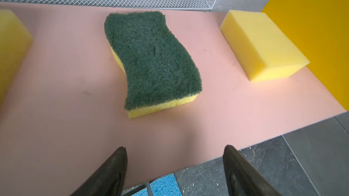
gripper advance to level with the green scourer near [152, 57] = 2.3 inches
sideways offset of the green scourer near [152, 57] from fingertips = left: 0.8 inches
